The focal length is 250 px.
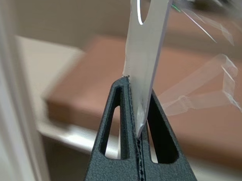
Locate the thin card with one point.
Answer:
[146, 48]

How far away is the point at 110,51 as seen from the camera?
93.0 cm

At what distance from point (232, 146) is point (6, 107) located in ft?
1.81

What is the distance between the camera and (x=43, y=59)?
40.70 inches

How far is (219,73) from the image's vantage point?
0.86m

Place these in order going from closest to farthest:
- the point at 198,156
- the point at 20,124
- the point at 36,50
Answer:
the point at 20,124, the point at 198,156, the point at 36,50

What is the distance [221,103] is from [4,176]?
0.71 metres

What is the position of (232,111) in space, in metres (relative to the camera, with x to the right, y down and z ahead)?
(0.316, 0.059, 0.717)

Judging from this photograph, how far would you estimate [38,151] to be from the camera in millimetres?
678

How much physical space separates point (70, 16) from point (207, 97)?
64.9 cm

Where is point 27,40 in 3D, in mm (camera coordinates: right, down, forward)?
(-433, -234, 1136)

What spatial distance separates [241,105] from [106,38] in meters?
0.55

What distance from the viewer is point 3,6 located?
1.411 ft

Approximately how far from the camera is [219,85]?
80.7 centimetres

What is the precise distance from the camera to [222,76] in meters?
0.84

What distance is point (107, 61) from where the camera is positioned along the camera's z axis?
87.8 centimetres

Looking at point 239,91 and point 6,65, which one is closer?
point 6,65

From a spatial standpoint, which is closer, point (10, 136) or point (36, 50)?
point (10, 136)
